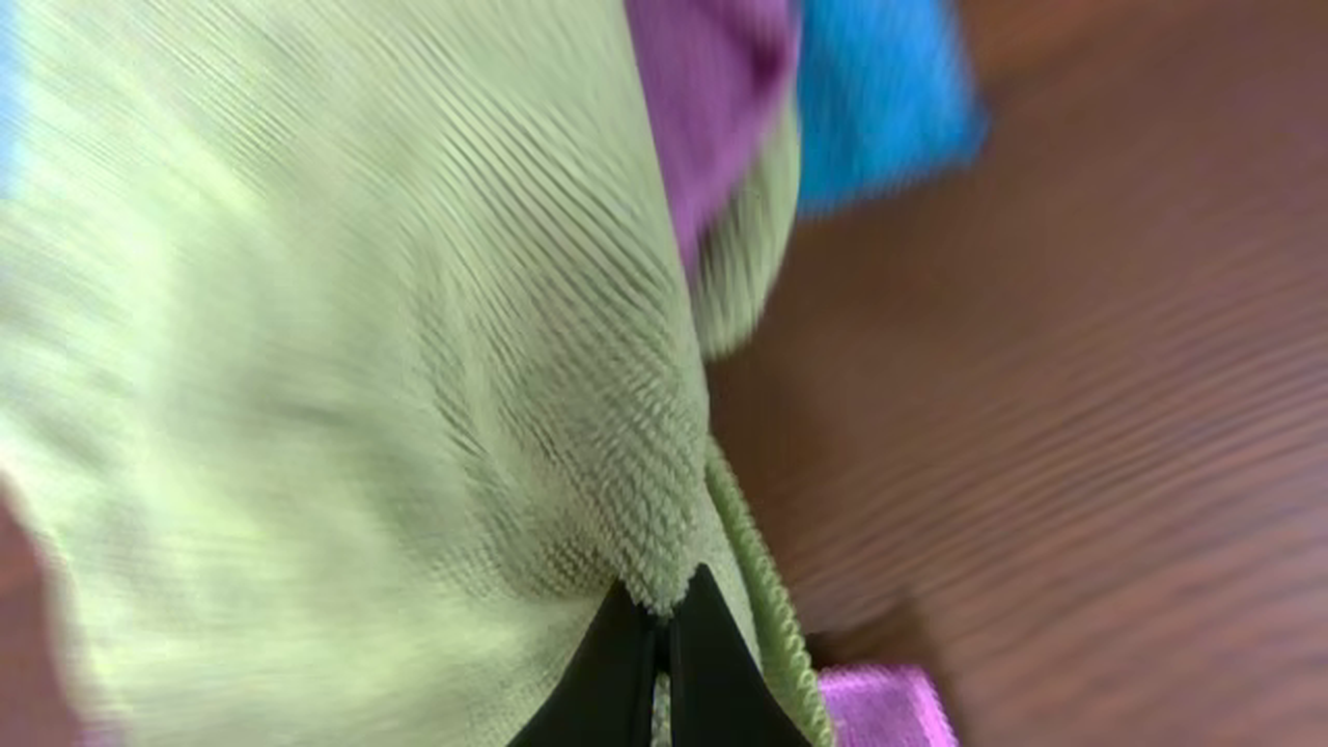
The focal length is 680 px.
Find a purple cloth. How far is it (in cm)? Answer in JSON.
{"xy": [716, 44], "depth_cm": 16.8}
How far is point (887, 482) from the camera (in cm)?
17.4
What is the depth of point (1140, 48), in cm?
17.6
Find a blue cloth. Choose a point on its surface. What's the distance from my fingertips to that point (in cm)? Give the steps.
Where the fingertips would meet: at (656, 617), depth ≈ 9.5 cm
Blue cloth: at (887, 102), depth ≈ 17.8 cm
Ahead = object depth − fingertip depth = 17.8 − 9.5 = 8.3 cm
Right of the fingertips ≈ 6.1 cm
Down from the fingertips ≈ -10.6 cm
Total distance = √(ahead² + right² + down²) = √(8.3² + 6.1² + (-10.6)²) = 14.8 cm
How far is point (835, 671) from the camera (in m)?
0.171
